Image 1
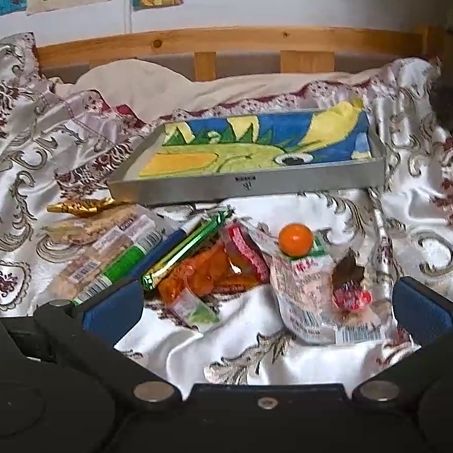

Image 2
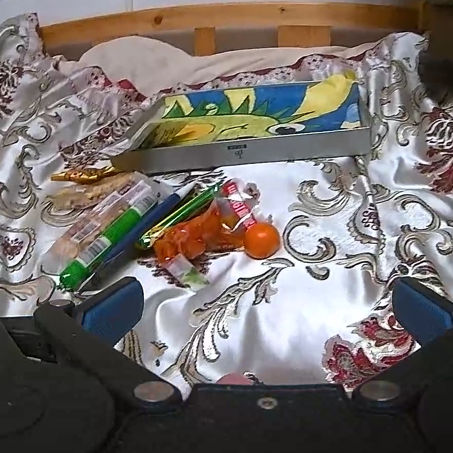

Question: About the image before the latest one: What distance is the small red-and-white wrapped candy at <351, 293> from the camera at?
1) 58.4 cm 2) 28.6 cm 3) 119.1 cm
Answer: 2) 28.6 cm

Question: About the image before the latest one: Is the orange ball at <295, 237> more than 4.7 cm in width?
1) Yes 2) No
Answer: 2) No

